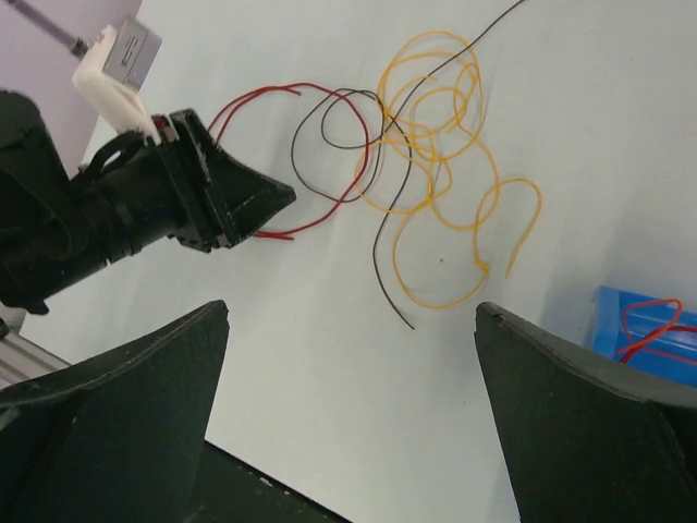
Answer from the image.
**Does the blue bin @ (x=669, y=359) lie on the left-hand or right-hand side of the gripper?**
Right, as far as I can tell.

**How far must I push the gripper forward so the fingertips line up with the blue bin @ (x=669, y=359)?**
It's 58 millimeters.

